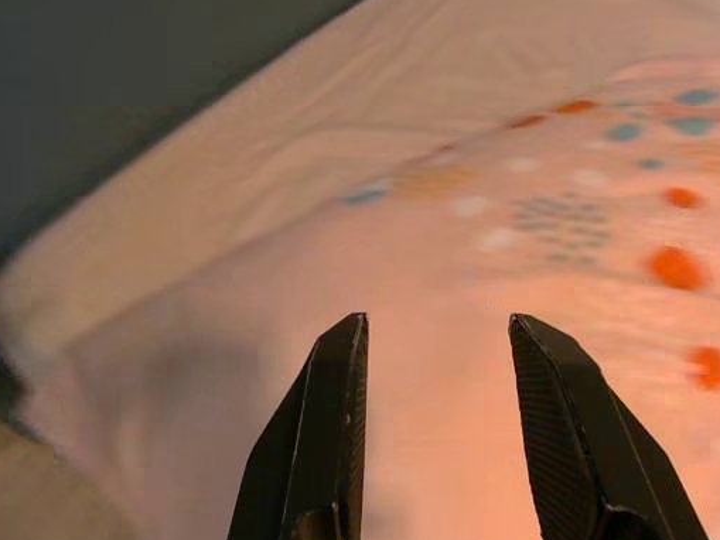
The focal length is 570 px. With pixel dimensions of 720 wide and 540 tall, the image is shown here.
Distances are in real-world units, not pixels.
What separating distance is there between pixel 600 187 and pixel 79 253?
0.43 metres

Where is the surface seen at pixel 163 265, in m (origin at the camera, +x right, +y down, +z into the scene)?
(-0.170, -0.004, 0.507)

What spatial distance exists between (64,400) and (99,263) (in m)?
0.14

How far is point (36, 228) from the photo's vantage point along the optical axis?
54.1 cm

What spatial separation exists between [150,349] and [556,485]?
30.8 cm

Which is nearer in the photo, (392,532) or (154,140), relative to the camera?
(392,532)

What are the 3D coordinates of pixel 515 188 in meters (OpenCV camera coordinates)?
(0.094, -0.049, 0.341)

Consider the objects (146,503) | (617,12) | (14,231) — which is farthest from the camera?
(617,12)

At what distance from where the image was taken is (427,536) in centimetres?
22.9

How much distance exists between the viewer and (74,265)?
0.50m

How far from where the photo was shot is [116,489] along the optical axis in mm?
329

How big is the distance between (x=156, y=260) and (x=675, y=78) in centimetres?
47.5

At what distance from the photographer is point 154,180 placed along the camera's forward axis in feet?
1.87

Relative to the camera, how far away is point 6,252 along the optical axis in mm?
528

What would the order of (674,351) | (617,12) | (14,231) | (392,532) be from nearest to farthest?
(392,532) < (674,351) < (14,231) < (617,12)

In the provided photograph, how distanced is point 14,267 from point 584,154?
1.536 feet

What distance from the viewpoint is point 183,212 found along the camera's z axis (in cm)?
54.5

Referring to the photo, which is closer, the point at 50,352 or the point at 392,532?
the point at 392,532

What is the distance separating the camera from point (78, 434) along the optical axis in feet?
1.34

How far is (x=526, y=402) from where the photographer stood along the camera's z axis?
0.338 feet

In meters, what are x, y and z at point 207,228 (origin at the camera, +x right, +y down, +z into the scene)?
(-0.140, -0.038, 0.535)

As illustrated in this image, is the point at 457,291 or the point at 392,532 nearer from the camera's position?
the point at 392,532

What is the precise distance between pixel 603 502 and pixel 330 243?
0.28 metres
